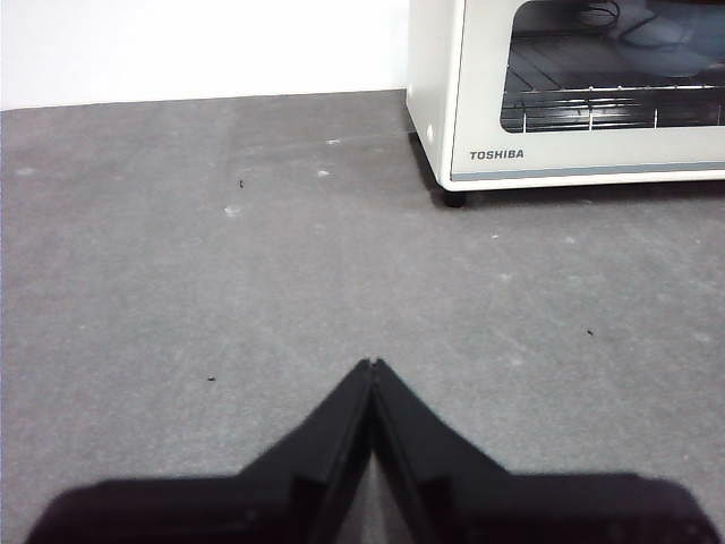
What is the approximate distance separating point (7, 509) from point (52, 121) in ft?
1.670

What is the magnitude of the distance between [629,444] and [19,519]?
26.5 centimetres

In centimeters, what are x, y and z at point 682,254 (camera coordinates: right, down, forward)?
(22.0, -1.3, 36.5)

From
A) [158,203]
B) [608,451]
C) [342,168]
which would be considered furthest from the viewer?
[342,168]

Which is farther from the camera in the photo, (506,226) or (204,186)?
(204,186)

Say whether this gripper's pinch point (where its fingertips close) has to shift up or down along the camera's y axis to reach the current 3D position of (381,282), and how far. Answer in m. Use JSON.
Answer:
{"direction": "up", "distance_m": 0.023}

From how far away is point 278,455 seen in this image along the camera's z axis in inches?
3.35

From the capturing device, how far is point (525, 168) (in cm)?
39.0

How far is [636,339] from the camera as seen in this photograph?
0.295 metres

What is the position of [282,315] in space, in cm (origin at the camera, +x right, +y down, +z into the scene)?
(-5.4, 2.6, 31.3)

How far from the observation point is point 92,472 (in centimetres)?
22.8

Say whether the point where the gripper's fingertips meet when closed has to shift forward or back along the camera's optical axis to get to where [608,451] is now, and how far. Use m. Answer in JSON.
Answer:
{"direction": "forward", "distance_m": 0.112}

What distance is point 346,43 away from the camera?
2.073 feet

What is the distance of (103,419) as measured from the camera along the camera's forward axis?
251 mm

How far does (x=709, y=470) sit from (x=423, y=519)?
21.9 centimetres

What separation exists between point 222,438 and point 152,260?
16.9cm

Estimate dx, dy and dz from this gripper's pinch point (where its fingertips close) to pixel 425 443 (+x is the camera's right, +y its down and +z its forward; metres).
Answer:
(0.008, -0.001, -0.036)

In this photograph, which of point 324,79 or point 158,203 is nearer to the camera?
point 158,203

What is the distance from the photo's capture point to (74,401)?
260 millimetres

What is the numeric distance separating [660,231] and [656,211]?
0.034 meters

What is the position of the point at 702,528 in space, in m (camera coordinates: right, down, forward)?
(0.033, 0.026, 0.052)

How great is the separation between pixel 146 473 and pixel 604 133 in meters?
0.366

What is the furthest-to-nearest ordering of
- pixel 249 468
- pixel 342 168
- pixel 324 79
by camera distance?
pixel 324 79 > pixel 342 168 > pixel 249 468

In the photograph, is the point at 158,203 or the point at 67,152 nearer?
the point at 158,203

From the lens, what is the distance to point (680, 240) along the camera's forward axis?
1.249ft

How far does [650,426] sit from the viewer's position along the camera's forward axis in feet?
0.807

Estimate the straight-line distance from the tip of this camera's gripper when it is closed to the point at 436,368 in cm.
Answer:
15.9
